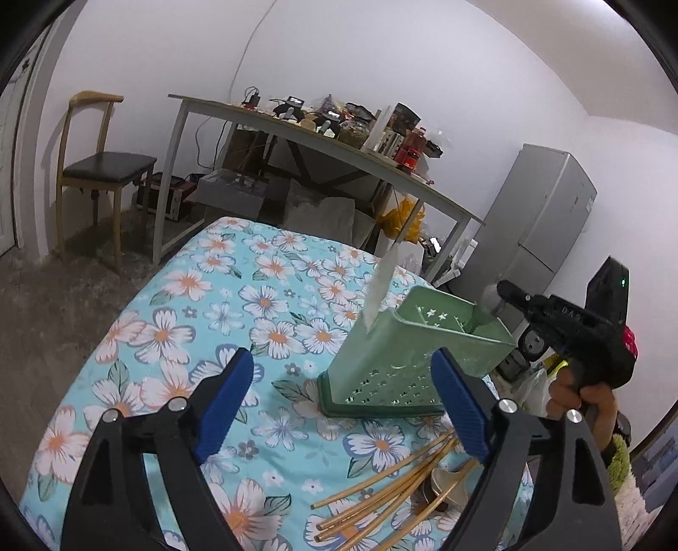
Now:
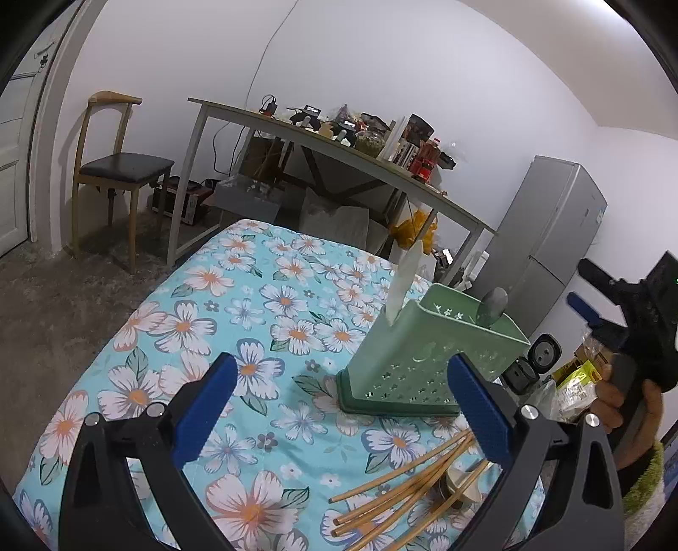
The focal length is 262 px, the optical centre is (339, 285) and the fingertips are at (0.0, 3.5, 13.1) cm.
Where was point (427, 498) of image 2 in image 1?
[411, 501]
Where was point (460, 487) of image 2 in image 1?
[445, 488]
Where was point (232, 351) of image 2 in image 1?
[211, 357]
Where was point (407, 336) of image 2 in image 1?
[384, 345]
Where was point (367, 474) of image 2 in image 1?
[349, 478]
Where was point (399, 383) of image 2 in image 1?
[380, 388]
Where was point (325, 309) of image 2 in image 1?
[306, 308]
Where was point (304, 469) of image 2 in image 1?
[286, 476]
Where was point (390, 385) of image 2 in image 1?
[370, 390]
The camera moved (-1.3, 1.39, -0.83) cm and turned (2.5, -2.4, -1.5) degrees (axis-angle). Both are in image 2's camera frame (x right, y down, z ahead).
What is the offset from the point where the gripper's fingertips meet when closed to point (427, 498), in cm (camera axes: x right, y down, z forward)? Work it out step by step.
Same point in image 1: (411, 501)
Lens distortion: too large to triangulate
Depth ~ 18.0 cm
Right of the camera ~ 8.6 cm
Down from the camera ~ 20.7 cm
From the fingertips = (right, down, depth) - fingertips = (8.6, 20.7, 18.0) - (0.0, 3.5, 13.1) = (8.6, 17.2, 4.9) cm
If I closed now, would that point be between the fingertips? no
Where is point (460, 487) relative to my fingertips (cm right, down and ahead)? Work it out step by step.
Same point in image 1: (445, 488)
Lens distortion: too large to triangulate
Depth ~ 18.2 cm
Right of the camera ~ 12.1 cm
Down from the camera ~ 20.2 cm
From the fingertips = (right, down, depth) - fingertips = (12.1, 20.2, 18.2) - (0.0, 3.5, 13.1) = (12.1, 16.7, 5.1) cm
If I closed now, would that point be between the fingertips? no
